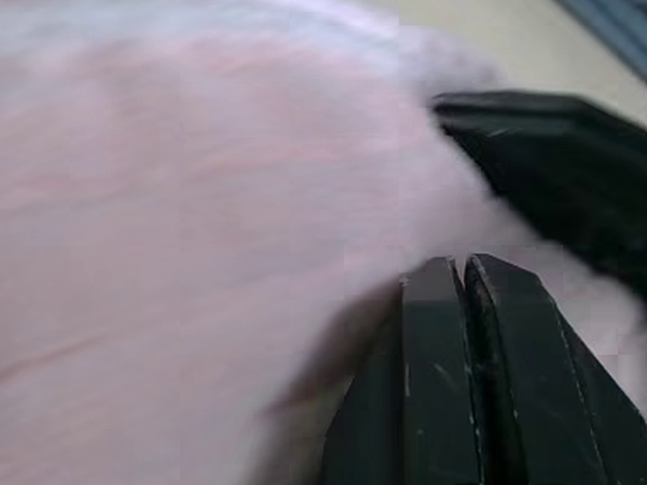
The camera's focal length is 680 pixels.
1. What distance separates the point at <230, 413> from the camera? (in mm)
Roughly 75 millimetres.
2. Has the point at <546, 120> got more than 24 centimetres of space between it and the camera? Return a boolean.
False
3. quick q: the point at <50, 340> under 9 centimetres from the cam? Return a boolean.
True
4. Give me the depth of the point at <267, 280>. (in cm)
Roughly 8.4 centimetres.
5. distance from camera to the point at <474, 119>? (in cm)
Roughly 12.0 centimetres.
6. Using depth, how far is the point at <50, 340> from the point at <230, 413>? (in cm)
Roughly 2.0 centimetres.
